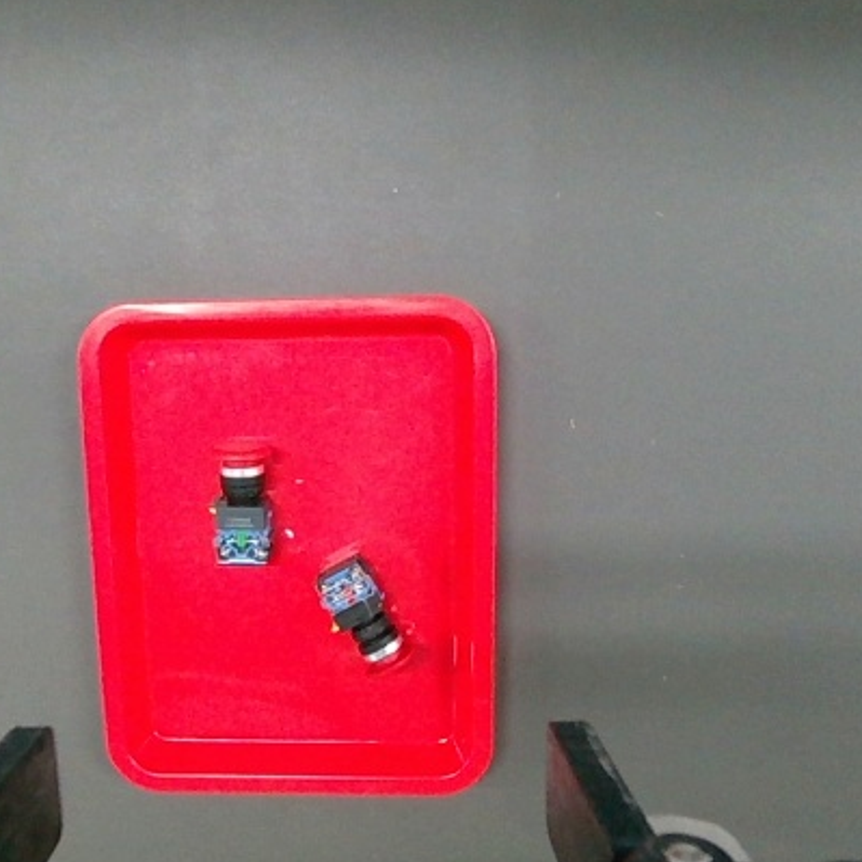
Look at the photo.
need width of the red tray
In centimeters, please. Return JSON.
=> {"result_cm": 26.8}
